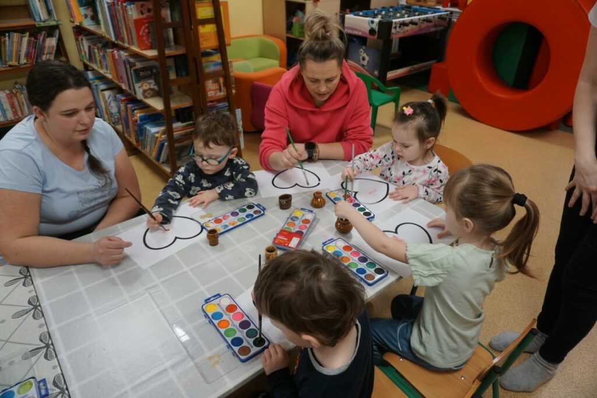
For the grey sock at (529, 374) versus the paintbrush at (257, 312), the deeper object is the grey sock.
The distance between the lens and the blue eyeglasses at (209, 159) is 1.4 meters.
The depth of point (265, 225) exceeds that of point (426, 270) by 0.2 meters.
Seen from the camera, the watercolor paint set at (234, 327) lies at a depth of 1.0 meters.
